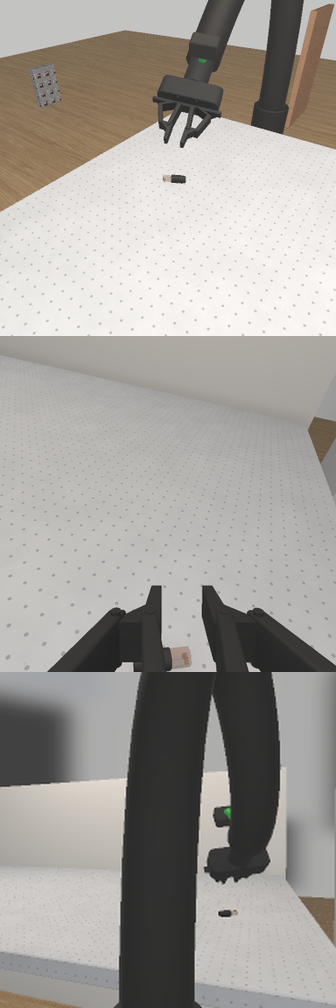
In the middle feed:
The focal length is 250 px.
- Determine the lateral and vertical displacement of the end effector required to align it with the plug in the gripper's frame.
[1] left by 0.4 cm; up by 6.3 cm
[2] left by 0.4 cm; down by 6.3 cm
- 2
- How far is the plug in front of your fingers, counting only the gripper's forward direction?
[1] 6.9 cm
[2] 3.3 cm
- 2
